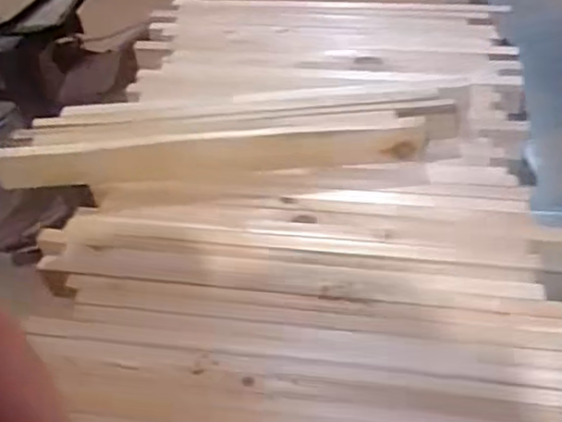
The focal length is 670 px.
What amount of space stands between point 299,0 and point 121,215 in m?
0.526

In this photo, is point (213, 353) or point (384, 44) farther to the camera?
point (384, 44)

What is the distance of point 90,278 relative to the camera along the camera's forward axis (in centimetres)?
71.3

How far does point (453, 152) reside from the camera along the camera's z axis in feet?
2.616

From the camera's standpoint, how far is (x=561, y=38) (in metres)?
1.032

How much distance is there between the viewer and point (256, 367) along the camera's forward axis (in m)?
0.614

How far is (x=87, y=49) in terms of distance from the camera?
2.051m

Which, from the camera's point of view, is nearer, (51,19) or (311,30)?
(311,30)

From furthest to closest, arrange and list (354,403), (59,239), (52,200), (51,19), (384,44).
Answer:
(52,200) > (51,19) > (384,44) > (59,239) > (354,403)

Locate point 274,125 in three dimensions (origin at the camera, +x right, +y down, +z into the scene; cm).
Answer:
(-0.8, -10.1, 78.8)

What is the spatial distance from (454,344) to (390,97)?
332 millimetres

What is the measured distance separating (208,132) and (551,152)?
17.44 inches

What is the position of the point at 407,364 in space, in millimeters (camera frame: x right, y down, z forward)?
(115, 140, 607)

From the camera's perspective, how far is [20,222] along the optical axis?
4.792 feet

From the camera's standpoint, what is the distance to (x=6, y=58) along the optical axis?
1270 mm

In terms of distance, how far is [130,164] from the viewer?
2.670 feet

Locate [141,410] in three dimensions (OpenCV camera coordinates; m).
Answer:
(-0.125, 0.179, 0.605)

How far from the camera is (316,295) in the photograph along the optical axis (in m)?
0.666

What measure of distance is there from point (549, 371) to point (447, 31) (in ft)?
1.912

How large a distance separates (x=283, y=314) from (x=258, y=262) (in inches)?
2.82

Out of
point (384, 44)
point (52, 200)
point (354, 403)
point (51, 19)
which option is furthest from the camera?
point (52, 200)

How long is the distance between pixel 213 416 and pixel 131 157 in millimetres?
355

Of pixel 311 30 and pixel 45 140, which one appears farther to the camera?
pixel 311 30
